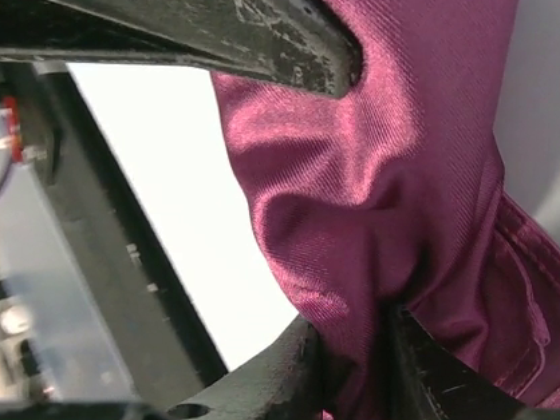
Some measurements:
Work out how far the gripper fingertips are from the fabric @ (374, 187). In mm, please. approx. 42 millimetres
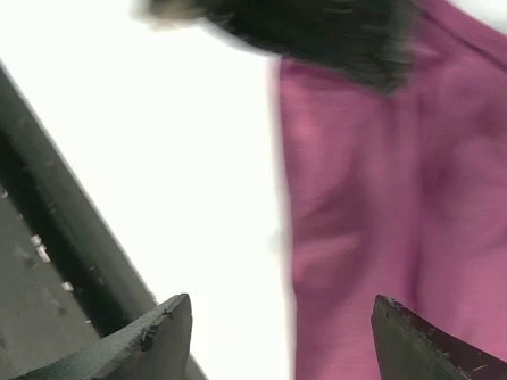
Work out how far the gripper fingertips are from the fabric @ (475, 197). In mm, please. approx. 95 millimetres
